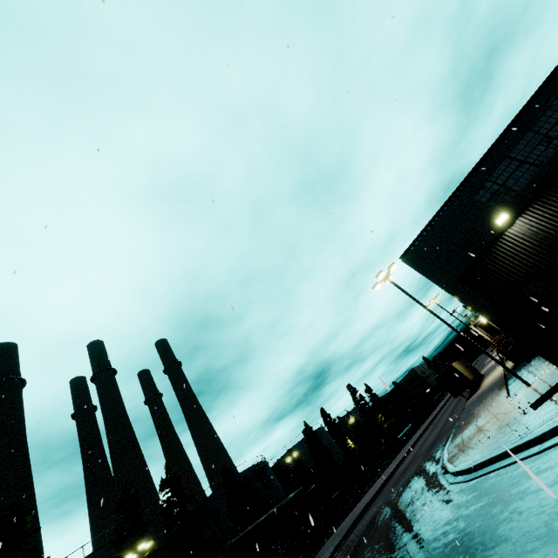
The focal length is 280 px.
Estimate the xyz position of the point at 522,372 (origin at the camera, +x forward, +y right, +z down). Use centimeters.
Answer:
(2041, 1782, 686)

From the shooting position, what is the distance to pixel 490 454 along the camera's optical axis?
35.0 feet

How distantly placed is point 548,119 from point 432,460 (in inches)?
862

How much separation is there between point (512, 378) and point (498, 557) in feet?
68.1

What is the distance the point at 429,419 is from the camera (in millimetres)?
56688

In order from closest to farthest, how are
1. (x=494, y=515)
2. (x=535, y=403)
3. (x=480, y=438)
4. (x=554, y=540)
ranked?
(x=554, y=540) < (x=494, y=515) < (x=535, y=403) < (x=480, y=438)

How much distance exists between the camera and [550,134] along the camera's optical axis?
11836 mm

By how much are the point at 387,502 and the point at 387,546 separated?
9.83 metres

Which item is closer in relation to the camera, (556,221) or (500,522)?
(500,522)

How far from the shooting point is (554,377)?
1137cm

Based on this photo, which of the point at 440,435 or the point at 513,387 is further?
the point at 440,435

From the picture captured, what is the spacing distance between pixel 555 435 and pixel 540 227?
790 cm

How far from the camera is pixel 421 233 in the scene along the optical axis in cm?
1414

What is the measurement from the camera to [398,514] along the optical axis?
1571 cm

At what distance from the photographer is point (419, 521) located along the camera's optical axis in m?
12.0

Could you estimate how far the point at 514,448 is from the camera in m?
9.44

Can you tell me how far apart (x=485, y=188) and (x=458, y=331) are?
8555mm

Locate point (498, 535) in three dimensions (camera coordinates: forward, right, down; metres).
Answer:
(6.68, 5.25, 6.15)

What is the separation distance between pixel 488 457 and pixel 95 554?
1563 inches

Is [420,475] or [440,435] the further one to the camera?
[440,435]

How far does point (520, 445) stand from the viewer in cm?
921

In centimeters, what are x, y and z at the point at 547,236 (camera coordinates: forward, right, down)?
(1133, 1089, -172)

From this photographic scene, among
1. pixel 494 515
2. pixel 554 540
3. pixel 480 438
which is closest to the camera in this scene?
pixel 554 540
